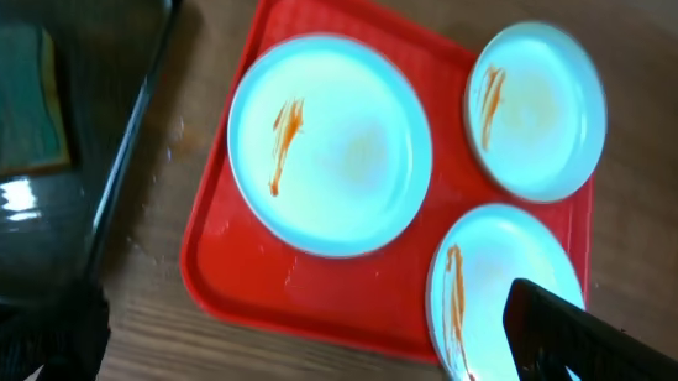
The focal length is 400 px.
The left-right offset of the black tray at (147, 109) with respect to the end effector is 120mm to the left.
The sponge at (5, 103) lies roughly 247mm from the fingertips.
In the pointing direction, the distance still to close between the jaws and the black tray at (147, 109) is 218mm.
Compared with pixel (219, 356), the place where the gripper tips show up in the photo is higher.
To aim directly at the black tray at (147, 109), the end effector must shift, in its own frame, down.
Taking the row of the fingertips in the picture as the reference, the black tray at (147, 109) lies above it.
